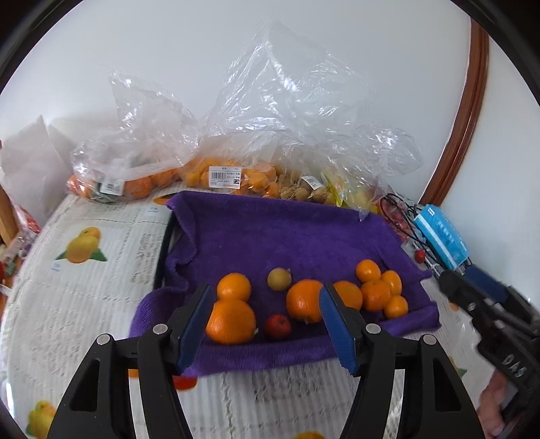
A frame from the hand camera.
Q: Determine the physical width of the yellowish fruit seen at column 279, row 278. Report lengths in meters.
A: Just about 0.026 m.
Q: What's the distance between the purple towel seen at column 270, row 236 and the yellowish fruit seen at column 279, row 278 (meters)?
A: I get 0.085 m.
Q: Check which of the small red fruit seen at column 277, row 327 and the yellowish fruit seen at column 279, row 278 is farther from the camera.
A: The more distant is the yellowish fruit.
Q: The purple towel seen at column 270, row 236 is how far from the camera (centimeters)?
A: Looks like 28.4 cm.
